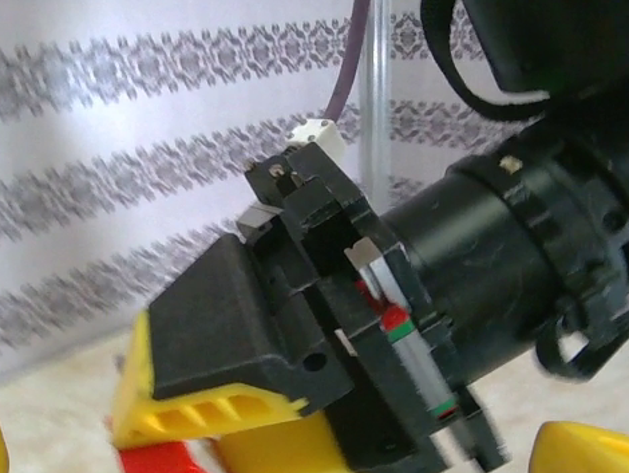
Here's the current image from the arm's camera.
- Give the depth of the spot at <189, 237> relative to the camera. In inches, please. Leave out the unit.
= 29.6
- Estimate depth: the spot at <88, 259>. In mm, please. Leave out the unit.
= 652
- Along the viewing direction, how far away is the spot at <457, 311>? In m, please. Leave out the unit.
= 0.139
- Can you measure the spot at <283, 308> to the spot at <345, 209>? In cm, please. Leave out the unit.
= 3.0
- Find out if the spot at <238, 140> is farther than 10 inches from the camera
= yes
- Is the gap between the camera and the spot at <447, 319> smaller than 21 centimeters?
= yes
